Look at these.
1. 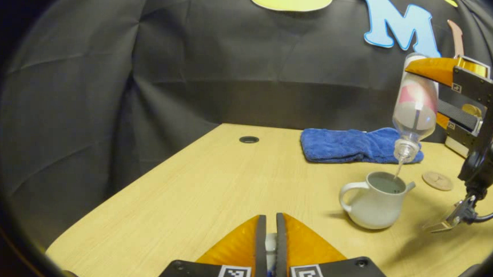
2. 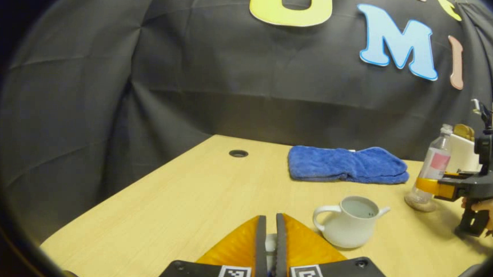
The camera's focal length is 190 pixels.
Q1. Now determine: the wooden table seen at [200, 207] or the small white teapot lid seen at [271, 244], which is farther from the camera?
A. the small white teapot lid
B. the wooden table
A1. B. the wooden table

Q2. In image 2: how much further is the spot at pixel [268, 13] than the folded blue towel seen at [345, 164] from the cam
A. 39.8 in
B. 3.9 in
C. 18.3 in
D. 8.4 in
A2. B. 3.9 in

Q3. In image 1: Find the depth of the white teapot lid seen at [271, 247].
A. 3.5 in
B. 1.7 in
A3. A. 3.5 in

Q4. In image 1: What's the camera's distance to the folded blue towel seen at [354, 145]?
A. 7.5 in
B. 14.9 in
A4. B. 14.9 in

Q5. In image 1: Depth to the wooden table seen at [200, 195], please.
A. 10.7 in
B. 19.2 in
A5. A. 10.7 in

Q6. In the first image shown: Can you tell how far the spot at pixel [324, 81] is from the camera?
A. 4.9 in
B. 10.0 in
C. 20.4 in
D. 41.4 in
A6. C. 20.4 in

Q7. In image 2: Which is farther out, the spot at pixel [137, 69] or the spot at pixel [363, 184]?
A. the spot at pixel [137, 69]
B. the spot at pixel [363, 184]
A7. A. the spot at pixel [137, 69]

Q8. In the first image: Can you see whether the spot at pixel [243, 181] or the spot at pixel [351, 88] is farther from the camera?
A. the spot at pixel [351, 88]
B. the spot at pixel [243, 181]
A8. A. the spot at pixel [351, 88]

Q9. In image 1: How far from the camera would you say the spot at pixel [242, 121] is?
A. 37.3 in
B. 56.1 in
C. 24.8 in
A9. C. 24.8 in

